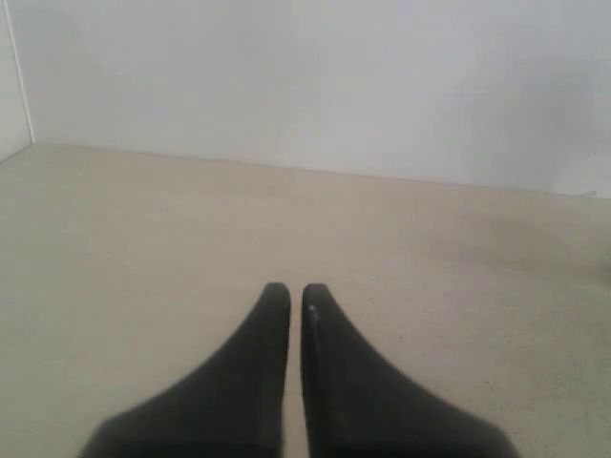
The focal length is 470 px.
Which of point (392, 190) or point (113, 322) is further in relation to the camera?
point (392, 190)

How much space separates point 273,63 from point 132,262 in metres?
0.283

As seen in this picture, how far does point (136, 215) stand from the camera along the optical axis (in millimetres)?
505

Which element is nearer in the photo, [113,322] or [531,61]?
[113,322]

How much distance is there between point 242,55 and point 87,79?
19.6cm

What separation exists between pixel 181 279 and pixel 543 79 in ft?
1.534

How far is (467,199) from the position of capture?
0.582 m

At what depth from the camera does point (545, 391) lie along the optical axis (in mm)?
339

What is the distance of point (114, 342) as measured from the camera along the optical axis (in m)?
0.351

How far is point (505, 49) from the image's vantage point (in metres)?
0.545

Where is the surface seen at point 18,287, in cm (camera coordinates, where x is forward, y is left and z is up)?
(39.6, 23.8, -6.7)

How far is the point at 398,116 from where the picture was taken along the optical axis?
23.06 inches

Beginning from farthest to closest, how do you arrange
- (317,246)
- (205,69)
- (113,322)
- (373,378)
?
(205,69) → (317,246) → (113,322) → (373,378)

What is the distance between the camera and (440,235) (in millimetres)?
506

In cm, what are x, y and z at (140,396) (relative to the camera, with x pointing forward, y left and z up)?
(31.2, 10.7, -12.4)

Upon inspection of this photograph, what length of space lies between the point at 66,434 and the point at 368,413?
28.8 centimetres

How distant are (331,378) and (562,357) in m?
0.360

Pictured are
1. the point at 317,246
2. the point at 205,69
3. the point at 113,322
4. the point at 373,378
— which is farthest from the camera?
the point at 205,69

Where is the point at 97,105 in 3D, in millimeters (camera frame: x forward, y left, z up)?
(597, 260, 129)

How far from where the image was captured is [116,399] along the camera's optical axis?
309 millimetres

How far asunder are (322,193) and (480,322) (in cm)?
24.7

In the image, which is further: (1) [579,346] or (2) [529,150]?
(2) [529,150]

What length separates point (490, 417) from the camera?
316 millimetres
